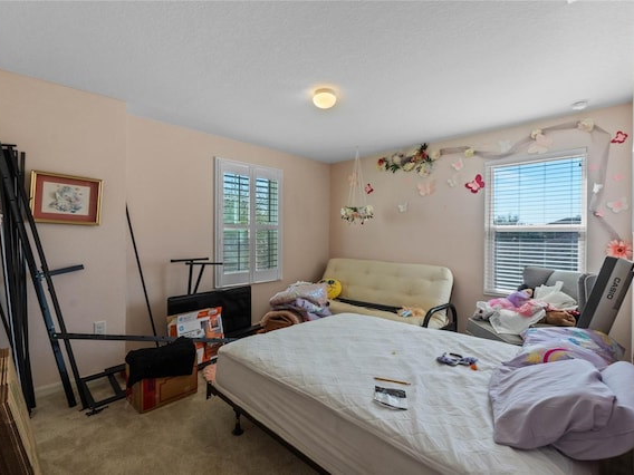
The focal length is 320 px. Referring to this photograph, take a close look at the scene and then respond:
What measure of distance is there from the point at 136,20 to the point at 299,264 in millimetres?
3380

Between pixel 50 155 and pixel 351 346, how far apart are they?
2.64m

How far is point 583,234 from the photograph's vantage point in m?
2.92

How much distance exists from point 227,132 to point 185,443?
9.53 ft

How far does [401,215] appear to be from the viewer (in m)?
4.19

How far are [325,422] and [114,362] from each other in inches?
90.8

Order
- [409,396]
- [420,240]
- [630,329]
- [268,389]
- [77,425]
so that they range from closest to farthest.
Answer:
[409,396] → [268,389] → [77,425] → [630,329] → [420,240]

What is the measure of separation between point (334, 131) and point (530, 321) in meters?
2.57

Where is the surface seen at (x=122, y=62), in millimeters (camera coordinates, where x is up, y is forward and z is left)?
(1162, 2156, 1293)

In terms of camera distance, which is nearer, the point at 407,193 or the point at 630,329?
the point at 630,329

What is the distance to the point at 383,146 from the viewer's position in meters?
4.09

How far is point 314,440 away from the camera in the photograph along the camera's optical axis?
1422 mm

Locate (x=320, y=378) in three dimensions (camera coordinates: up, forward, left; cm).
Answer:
(-70, 159, -2)

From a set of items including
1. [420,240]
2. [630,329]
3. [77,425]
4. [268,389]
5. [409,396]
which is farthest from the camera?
[420,240]

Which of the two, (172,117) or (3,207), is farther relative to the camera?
(172,117)

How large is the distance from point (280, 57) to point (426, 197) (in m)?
2.56

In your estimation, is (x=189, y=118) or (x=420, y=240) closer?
(x=189, y=118)

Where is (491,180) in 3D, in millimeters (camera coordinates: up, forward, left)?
(626, 3457, -1910)

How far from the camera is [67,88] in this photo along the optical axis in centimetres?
253

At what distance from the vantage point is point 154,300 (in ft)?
10.7

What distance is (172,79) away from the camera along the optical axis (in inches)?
93.2

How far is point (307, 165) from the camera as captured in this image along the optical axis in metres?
4.72

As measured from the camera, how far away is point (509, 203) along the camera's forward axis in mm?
3364
